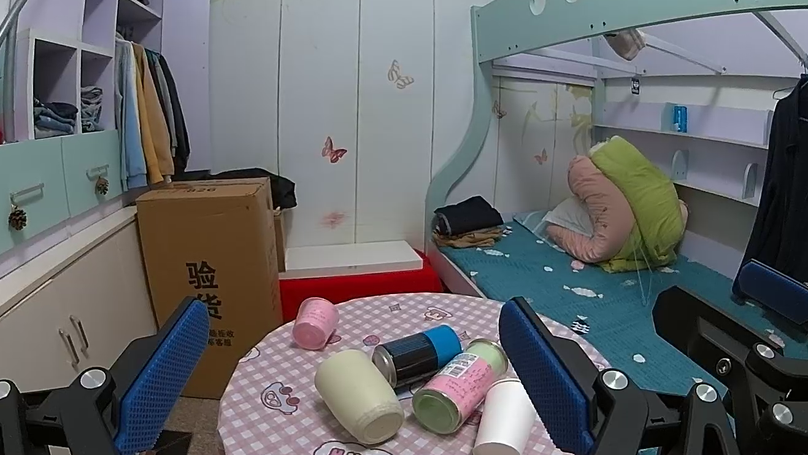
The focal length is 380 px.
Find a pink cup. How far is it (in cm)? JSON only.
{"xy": [315, 322], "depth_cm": 55.6}
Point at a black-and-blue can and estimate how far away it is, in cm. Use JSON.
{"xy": [418, 352], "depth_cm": 45.8}
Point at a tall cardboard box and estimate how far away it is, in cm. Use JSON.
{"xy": [213, 266], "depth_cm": 116.8}
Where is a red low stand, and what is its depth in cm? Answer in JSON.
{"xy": [360, 285], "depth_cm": 161.1}
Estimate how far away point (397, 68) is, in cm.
183.8
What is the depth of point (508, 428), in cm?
30.9
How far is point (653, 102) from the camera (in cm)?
154.2
